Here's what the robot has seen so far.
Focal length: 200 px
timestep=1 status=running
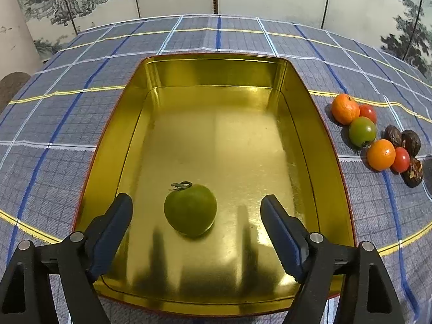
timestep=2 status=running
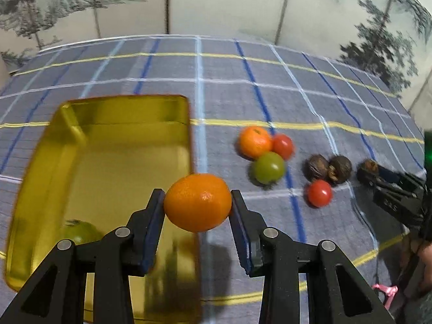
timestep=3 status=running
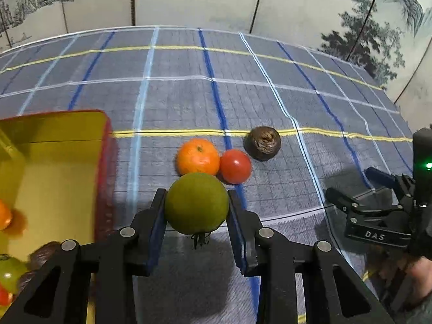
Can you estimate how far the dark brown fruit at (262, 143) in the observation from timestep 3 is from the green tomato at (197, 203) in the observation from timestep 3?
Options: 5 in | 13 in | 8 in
5 in
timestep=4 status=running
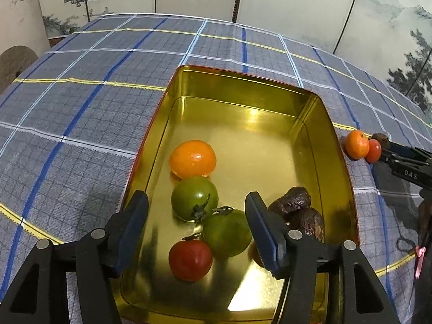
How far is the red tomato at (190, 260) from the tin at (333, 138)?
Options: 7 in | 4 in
7 in
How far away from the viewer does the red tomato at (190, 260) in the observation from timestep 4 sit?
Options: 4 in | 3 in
4 in
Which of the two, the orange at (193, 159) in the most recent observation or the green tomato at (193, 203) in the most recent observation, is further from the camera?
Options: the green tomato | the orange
the orange
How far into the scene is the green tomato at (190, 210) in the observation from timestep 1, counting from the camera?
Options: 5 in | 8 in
5 in
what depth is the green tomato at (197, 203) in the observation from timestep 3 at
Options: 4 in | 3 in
4 in
